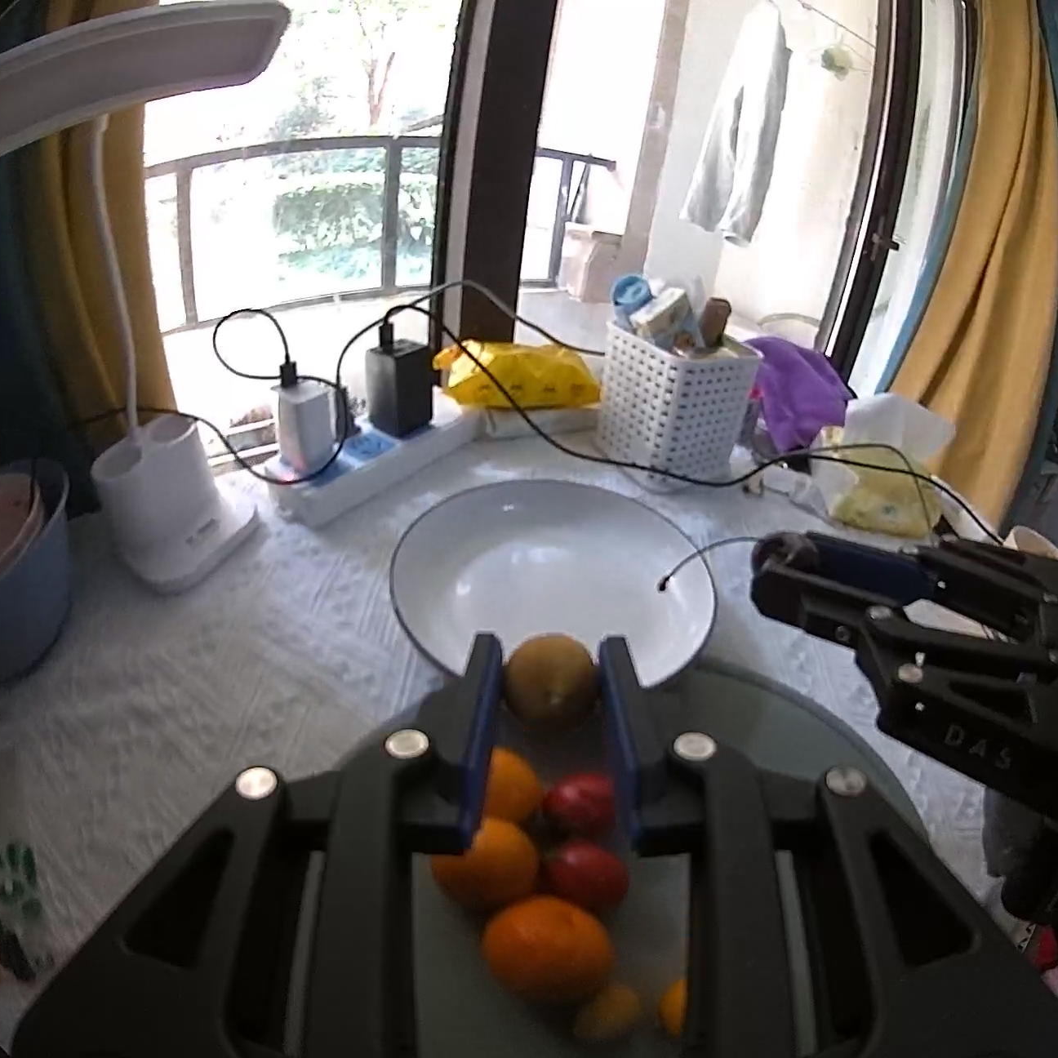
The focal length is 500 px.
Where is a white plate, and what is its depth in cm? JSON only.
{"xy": [467, 562], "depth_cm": 29.8}
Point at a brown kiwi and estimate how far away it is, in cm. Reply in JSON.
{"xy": [551, 682], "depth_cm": 10.9}
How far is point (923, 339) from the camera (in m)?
0.769
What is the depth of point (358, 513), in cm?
33.4
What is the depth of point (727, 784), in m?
0.067
